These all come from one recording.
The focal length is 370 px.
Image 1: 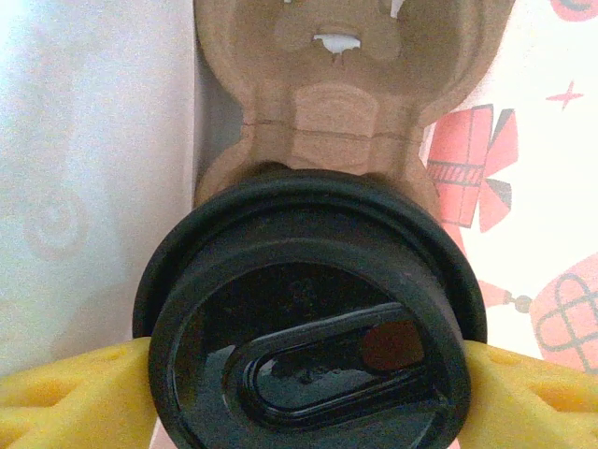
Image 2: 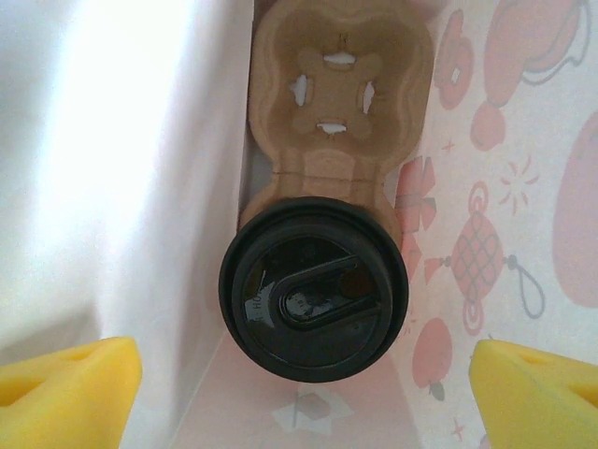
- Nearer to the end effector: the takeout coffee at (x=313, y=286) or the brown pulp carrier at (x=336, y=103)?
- The takeout coffee.
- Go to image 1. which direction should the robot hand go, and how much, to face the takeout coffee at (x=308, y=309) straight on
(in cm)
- 0.1 cm right, then 2.2 cm up.
